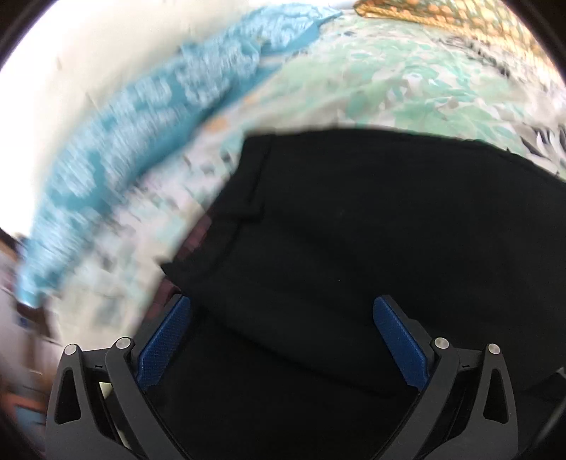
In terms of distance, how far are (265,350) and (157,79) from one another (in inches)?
20.48

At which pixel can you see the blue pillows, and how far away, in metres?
(134, 142), 0.287 metres

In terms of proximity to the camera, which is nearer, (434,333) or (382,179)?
(434,333)

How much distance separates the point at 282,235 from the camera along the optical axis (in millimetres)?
137

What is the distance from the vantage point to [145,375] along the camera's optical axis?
0.054m

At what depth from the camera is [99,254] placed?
26.3 centimetres

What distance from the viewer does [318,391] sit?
0.285ft

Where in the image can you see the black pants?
[371, 248]

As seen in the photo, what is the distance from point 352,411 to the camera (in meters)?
0.076

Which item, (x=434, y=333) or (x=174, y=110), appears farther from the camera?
(x=174, y=110)

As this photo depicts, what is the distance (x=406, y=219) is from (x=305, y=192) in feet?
0.237

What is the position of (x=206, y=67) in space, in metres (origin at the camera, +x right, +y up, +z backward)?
(-0.156, 0.352, -0.344)

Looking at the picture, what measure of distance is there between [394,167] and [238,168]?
0.137m

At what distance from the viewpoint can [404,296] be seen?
0.330 ft

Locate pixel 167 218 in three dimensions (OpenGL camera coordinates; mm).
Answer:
(-132, 18, -230)

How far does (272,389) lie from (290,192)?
0.425 ft

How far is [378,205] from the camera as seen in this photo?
12.9 centimetres

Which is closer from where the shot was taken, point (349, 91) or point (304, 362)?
point (304, 362)

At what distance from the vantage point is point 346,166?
0.515ft
